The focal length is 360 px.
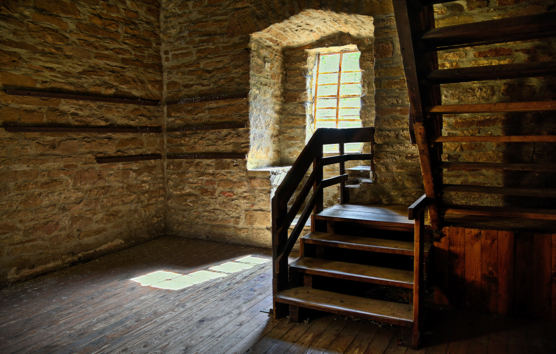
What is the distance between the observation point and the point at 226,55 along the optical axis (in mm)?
4387

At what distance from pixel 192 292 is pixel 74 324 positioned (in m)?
0.89

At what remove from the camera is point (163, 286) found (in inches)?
126

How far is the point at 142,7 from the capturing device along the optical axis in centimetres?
442

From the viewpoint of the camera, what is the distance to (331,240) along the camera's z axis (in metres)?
2.87

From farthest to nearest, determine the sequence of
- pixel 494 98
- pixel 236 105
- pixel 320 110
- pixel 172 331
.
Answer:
pixel 320 110 > pixel 236 105 > pixel 494 98 > pixel 172 331

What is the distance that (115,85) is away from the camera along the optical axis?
4.14m

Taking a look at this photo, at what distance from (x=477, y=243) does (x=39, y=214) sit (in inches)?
152

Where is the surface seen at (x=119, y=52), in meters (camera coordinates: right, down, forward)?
(-1.83, -1.44, 4.18)

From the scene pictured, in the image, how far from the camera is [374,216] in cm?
308

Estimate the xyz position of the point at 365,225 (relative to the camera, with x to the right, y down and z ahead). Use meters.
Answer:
(0.72, 0.40, 3.00)

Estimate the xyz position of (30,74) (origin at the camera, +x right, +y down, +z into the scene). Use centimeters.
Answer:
(-233, -96, 339)

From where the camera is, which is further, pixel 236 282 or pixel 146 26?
pixel 146 26

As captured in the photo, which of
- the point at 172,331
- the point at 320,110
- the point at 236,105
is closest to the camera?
the point at 172,331

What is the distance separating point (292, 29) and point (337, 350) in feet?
11.8

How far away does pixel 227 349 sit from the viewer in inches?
86.7

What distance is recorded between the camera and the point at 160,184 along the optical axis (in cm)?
479

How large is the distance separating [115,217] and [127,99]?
1.39 metres

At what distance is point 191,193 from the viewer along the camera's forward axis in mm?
4719

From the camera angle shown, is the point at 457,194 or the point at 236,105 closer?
the point at 457,194

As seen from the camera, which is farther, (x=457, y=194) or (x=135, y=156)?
(x=135, y=156)

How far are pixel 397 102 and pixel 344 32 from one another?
5.04ft

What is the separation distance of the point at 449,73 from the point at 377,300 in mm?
1521
